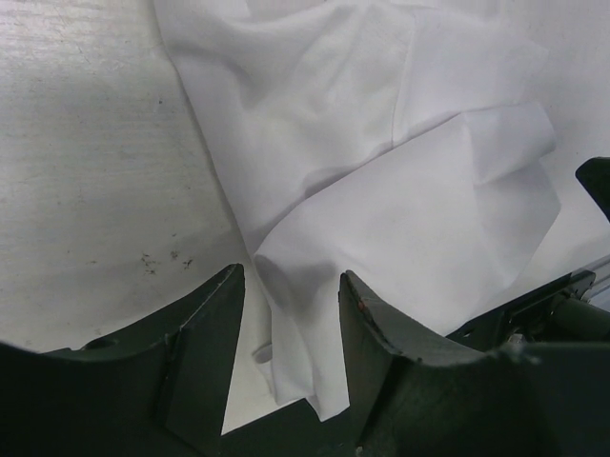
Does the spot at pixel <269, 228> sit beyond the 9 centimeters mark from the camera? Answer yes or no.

Yes.

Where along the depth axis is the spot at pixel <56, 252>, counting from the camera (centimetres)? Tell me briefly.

Close to 13.9 centimeters.

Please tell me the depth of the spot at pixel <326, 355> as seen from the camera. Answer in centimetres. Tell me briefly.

Looks like 19.1 centimeters.

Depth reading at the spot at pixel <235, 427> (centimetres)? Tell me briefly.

It's 22.1 centimeters away.

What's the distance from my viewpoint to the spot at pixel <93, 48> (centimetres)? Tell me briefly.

Somewhere near 12.4 centimeters.

